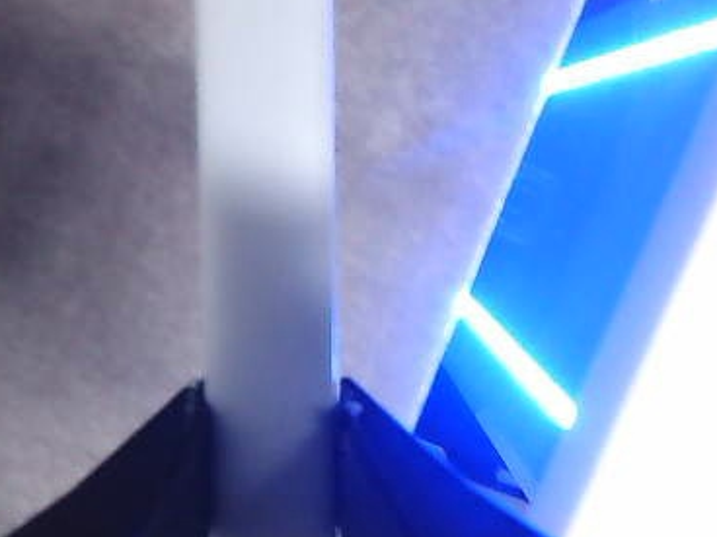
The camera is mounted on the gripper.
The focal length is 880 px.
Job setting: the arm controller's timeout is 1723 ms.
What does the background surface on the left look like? It is greyish and mottled, with a soft, blurry texture.
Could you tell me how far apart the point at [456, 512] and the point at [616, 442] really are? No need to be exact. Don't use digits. Sixteen centimetres.
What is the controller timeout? 1723 ms
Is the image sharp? No, it's blurry
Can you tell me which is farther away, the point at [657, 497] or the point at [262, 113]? The point at [657, 497].
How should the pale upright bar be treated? Gently, without bending it
